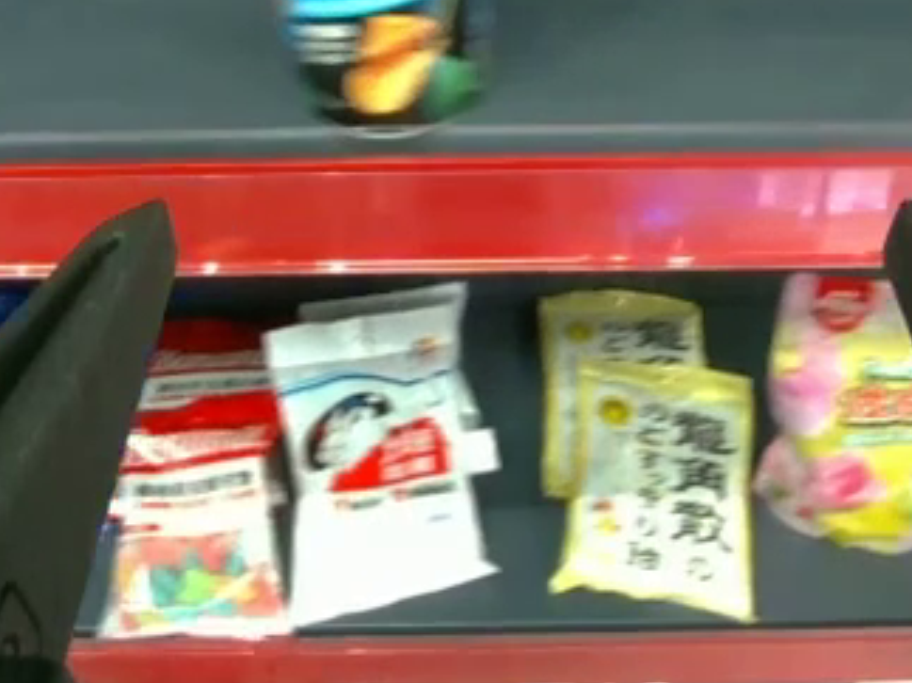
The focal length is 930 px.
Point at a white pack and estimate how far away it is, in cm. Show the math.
Location: (360, 368)
Endpoints: (347, 320), (393, 601)
Span in the image = √((393 - 347)² + (601 - 320)²) = 285 px
Real span ≈ 21.1 cm
Depth = focal length · real span / span in the image = 930 · 21.1 / 285 = 68.9 cm
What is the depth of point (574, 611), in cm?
63.3
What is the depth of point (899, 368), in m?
0.59
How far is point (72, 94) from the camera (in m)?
0.34
